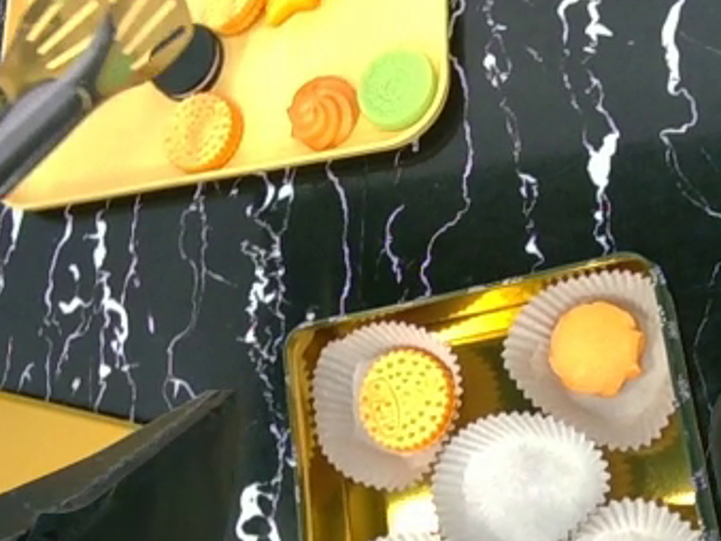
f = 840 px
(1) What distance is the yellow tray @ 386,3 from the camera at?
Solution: 45.7 centimeters.
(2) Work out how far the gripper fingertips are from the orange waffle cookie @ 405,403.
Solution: 24.5 centimeters.
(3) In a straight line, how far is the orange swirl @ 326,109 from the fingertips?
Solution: 32.7 centimeters.
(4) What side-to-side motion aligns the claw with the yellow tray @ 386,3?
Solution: Left: 5.0 centimeters.
